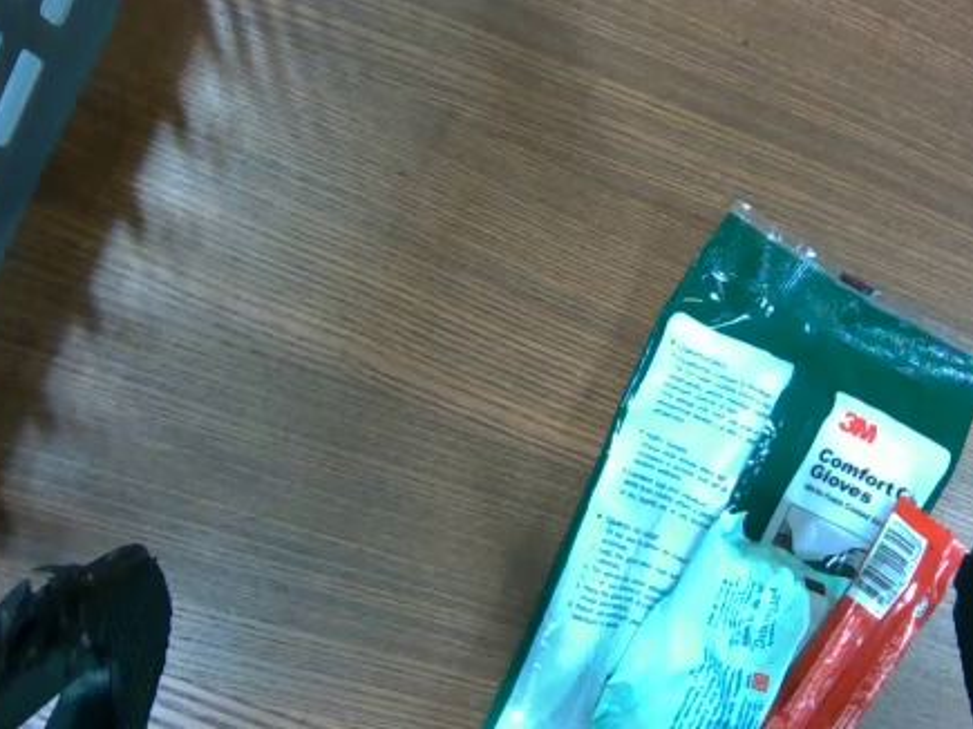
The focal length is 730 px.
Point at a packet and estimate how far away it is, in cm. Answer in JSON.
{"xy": [848, 663], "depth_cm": 23.7}
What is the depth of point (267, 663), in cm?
25.7
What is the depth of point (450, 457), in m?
0.266
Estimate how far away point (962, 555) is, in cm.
24.8
